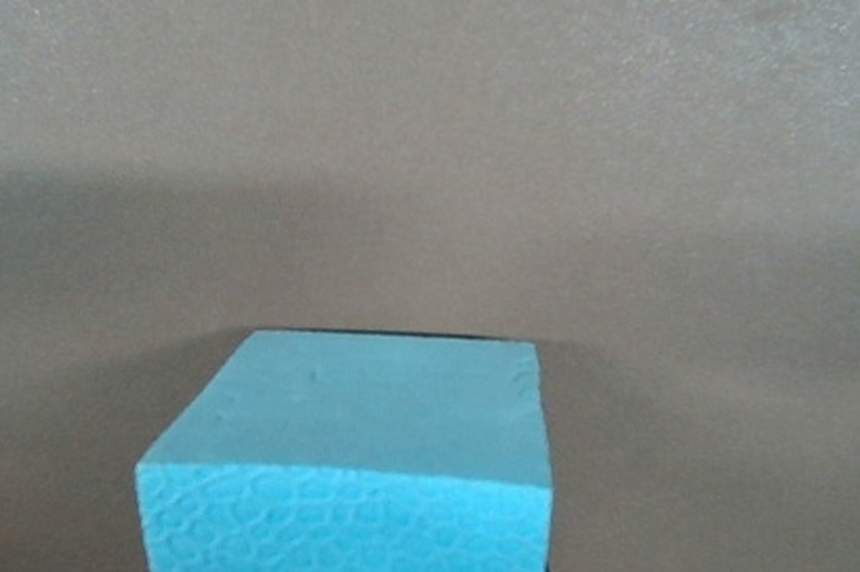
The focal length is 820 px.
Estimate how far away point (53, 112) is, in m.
0.172
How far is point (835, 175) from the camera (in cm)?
17.2
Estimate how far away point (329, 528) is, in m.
0.115
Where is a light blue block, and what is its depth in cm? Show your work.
Location: (347, 497)
Endpoints: (150, 562), (545, 562)
Size in pixels = 545 − 150 = 395 px
Actual size ≈ 5.8 cm
Distance from the camera = focal length × actual size / size in pixels = 820 × 5.8 / 395 = 12.0 cm
